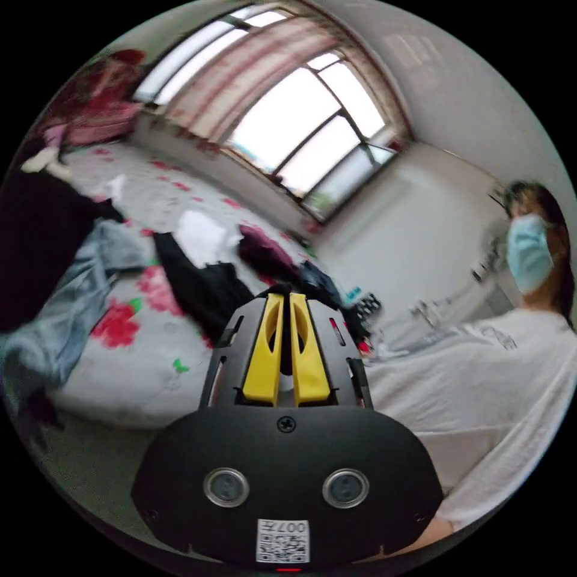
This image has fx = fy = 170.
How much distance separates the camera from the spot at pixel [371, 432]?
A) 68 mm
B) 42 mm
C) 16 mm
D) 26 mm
B)
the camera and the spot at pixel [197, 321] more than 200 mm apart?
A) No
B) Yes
B)
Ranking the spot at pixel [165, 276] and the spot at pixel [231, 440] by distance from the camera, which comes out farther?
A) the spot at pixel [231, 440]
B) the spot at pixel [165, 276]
B)
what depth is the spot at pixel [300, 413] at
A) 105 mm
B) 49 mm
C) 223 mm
B)
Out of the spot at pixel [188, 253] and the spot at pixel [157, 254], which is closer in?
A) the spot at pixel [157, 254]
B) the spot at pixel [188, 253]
A)
